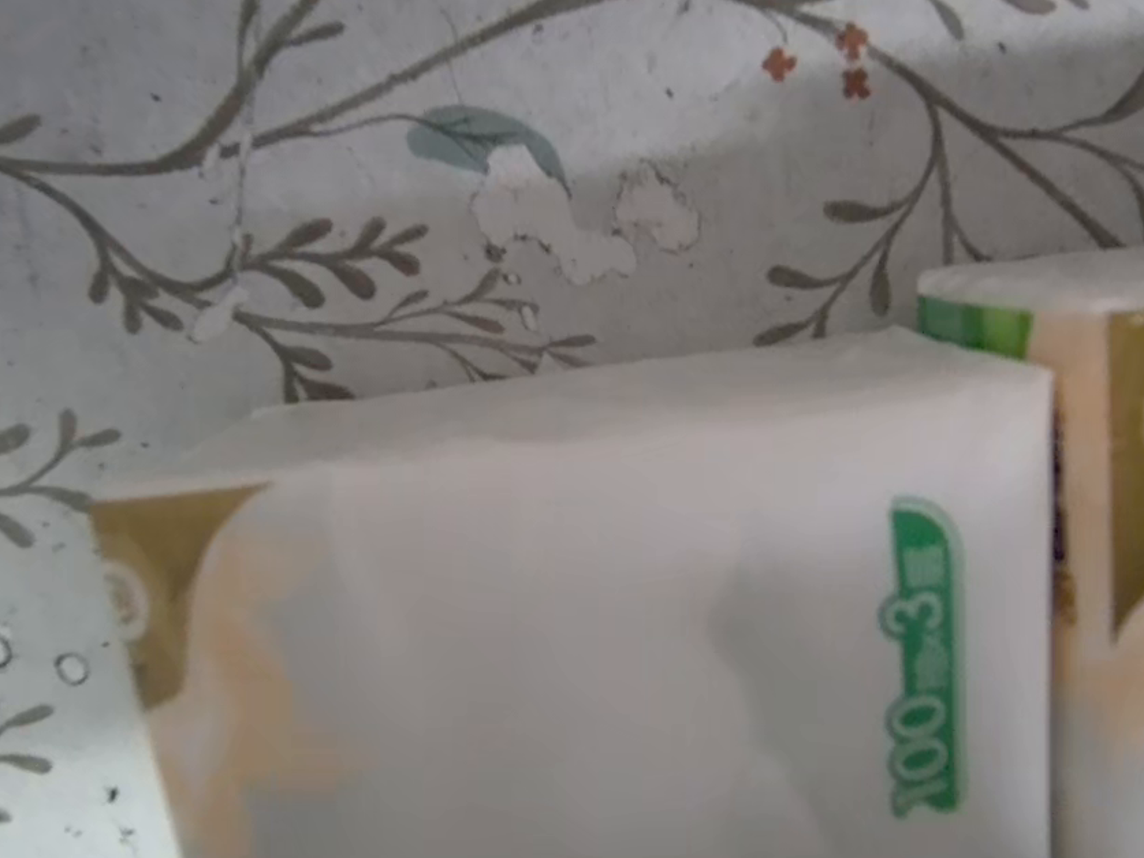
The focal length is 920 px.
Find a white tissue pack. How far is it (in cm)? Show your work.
Position in the image: (591, 656)
Edge pixels: (176, 825), (1047, 822)
Size in pixels = √((1047 - 176)² + (825 - 822)²) = 871 px
Actual size ≈ 8.2 cm
Depth = focal length · actual size / size in pixels = 920 · 8.2 / 871 = 8.7 cm
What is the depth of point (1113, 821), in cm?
8.7
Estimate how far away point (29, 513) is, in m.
0.133
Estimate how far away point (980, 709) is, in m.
0.082
